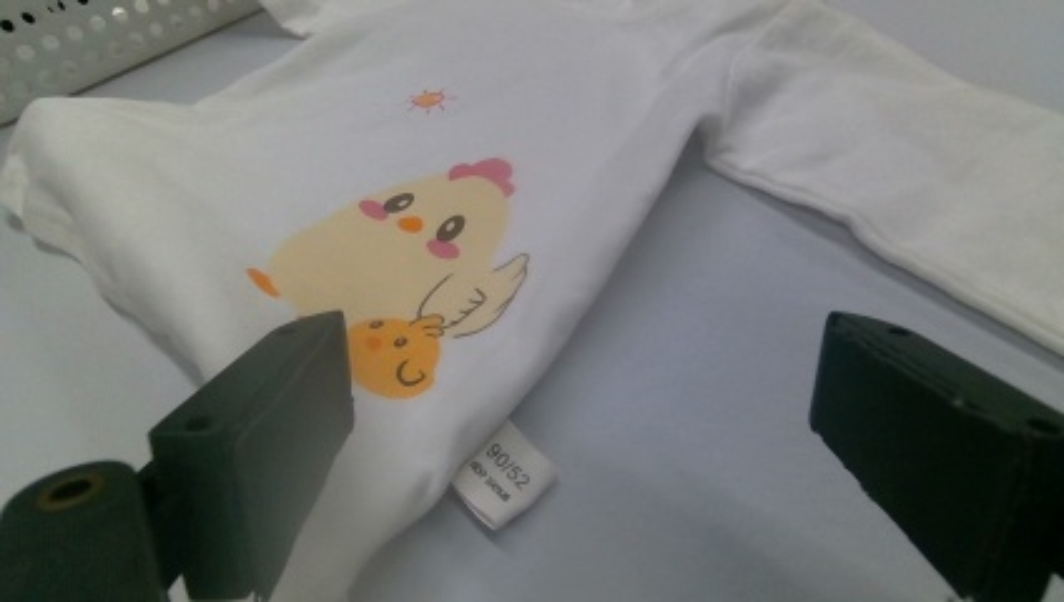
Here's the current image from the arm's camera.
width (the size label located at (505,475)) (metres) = 0.023
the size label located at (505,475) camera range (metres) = 0.144
